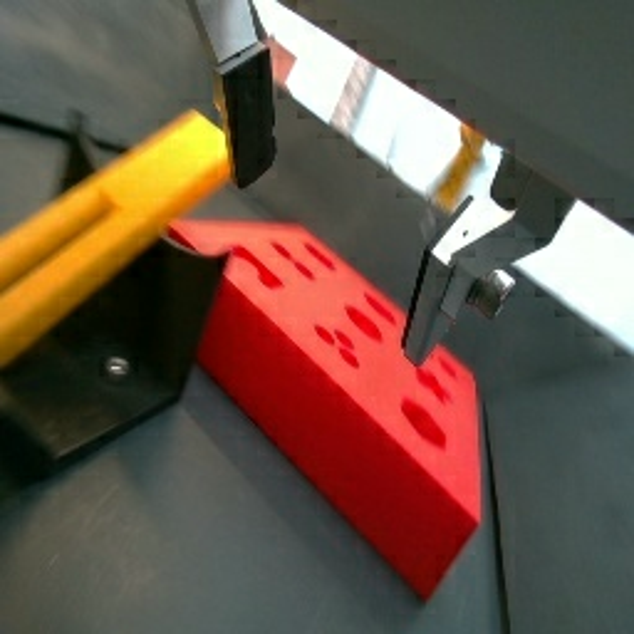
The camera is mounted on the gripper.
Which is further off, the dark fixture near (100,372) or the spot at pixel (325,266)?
The spot at pixel (325,266), I'd say.
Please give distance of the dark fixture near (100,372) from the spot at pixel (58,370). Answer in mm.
roughly 19 millimeters
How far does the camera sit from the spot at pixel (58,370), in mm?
Looks like 181 millimeters.
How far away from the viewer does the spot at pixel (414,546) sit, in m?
Close to 0.213 meters.
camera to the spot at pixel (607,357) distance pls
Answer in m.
The depth is 0.509 meters.
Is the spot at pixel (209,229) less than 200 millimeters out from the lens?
No
